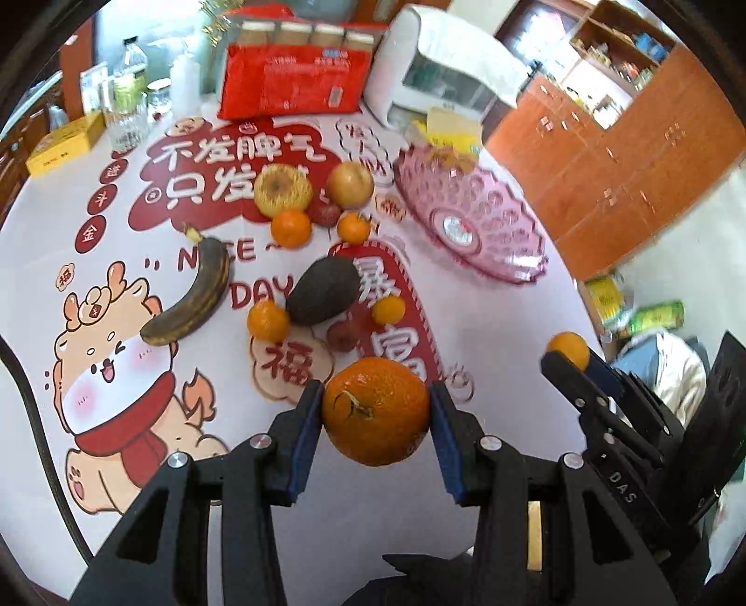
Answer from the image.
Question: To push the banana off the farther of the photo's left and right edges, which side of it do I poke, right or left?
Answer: left

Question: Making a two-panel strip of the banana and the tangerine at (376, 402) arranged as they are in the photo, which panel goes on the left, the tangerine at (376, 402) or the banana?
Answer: the banana

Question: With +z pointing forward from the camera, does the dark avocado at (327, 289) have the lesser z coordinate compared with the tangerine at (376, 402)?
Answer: no

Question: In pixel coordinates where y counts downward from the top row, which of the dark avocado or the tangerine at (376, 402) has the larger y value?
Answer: the tangerine

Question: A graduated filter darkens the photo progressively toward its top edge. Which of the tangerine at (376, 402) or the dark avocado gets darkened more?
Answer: the dark avocado

